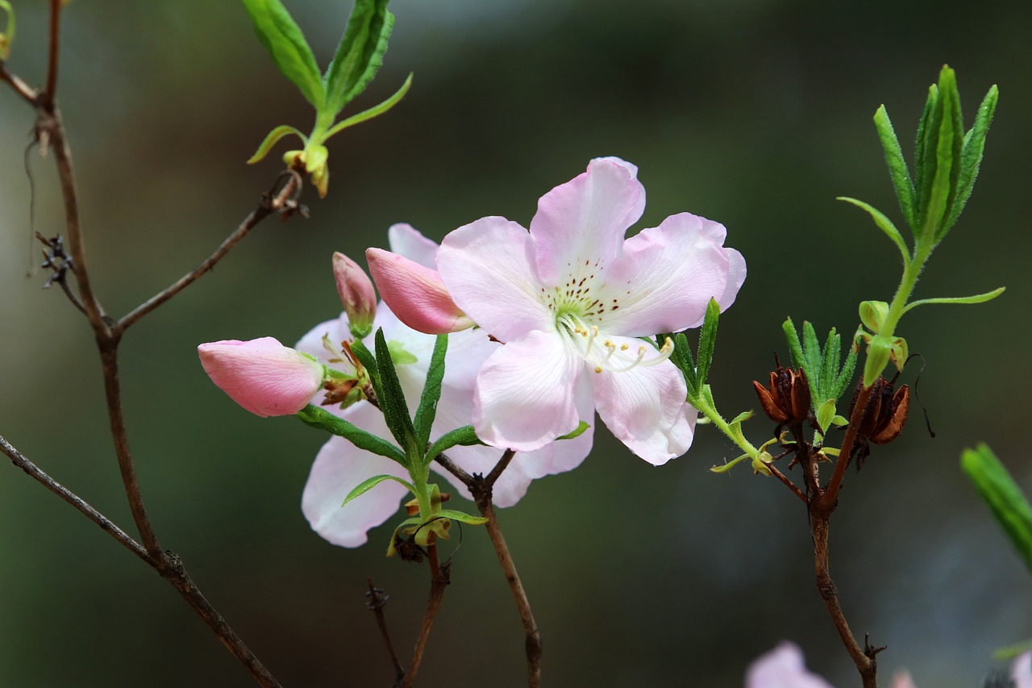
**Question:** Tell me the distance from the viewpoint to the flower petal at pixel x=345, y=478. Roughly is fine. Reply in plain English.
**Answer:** Approximately 25 centimetres.

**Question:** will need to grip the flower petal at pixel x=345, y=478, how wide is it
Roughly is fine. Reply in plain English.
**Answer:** My estimate is 2 centimetres.

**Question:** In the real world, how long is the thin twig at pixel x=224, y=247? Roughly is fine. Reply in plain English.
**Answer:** Roughly 4 centimetres.

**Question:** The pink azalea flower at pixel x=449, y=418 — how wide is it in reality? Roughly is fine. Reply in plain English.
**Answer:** Best guess: 5 centimetres.

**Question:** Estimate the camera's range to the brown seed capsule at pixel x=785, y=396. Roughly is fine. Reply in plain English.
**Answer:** About 21 centimetres from the camera.

